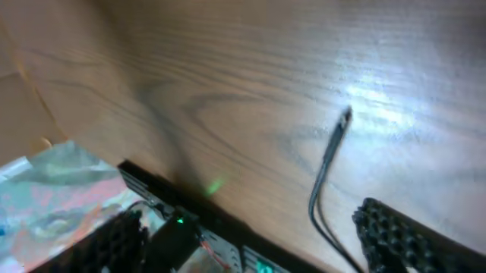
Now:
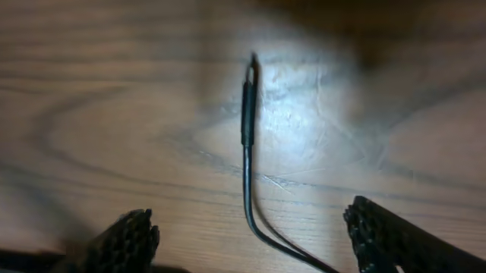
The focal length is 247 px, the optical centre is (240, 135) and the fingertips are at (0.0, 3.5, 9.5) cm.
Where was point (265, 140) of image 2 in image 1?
[339, 161]
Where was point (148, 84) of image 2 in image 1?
[273, 101]
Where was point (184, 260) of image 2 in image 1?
[249, 218]
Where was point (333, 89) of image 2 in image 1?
[400, 145]
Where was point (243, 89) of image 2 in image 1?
[335, 127]
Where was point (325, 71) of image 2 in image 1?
[396, 132]
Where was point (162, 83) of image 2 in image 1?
[282, 103]
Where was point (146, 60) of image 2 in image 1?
[278, 87]
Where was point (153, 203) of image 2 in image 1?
[245, 172]
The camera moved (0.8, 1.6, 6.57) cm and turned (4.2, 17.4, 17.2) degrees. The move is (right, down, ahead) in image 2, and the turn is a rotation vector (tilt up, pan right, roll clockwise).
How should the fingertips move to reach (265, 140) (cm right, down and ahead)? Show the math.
Match in image 1: (339, 161)
Lens distortion: small
Corrected for the turn = (339, 161) rotated by (-4.2, -17.4, -17.2) degrees = (266, 159)
Disparity in y = 159 - 140 = 19 px
Pixels from centre = 159 - 135 = 24 px
Depth = (focal length * move down - pixels from centre * move ahead) / disparity = (247 * 1.6 - 24 * 6.57) / 19 = (395.2 - 157.68) / 19 = 237.52 / 19 = 12.5 cm
Right of the camera = (x - centre x) * depth / focal length = (265 - 240) * 12.5 / 247 = 1.3 cm
Down from the camera = (y - centre y) * depth / focal length = (140 - 135) * 12.5 / 247 = 0.3 cm
From the fingertips = (right, down, depth) - fingertips = (1.3, 0.3, 12.5) - (0.0, 3.5, 9.5) = (1.3, -3.2, 3.0) cm
Between the fingers? no
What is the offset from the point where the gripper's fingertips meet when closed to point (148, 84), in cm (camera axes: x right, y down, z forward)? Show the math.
Match in image 1: (273, 101)
Lens distortion: small
Corrected for the turn = (273, 101) rotated by (-4.2, -17.4, -17.2) degrees = (190, 122)
Disparity in x = 190 - 148 = 42 px
Pixels from centre = 190 - 240 = -50 px
Depth = (focal length * move right - pixels from centre * move ahead) / disparity = (247 * 0.8 - (-50) * 6.57) / 42 = (197.6 - (-328.5)) / 42 = 526.1 / 42 = 12.5 cm
Right of the camera = (x - centre x) * depth / focal length = (148 - 240) * 12.5 / 247 = -4.7 cm
Down from the camera = (y - centre y) * depth / focal length = (84 - 135) * 12.5 / 247 = -2.6 cm
From the fingertips = (right, down, depth) - fingertips = (-4.7, -2.6, 12.5) - (0.0, 3.5, 9.5) = (-4.7, -6.1, 3.0) cm
Between the fingers? no
